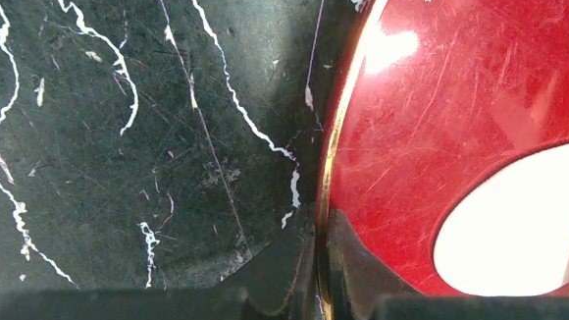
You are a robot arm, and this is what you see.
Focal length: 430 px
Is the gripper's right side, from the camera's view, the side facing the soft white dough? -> Yes.
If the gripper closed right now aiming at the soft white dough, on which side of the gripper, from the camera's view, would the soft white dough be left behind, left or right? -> Right.
